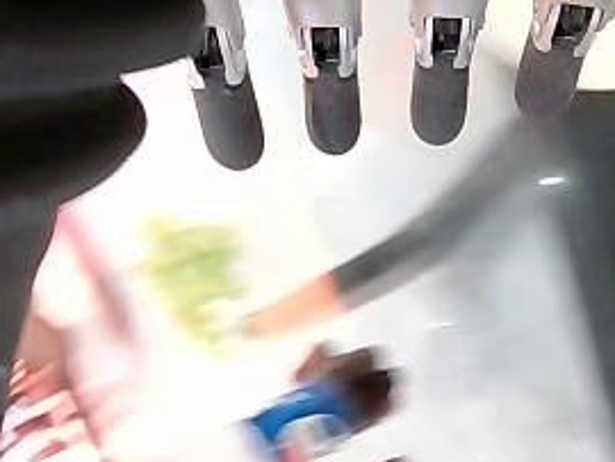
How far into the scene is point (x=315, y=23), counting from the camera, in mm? 139 mm
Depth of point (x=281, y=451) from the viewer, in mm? 522 mm
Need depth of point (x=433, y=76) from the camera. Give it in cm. 16.3 cm
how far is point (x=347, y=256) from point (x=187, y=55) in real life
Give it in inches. 22.0 in
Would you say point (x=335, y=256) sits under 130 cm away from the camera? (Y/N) Y
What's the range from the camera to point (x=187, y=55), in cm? 6.9 cm
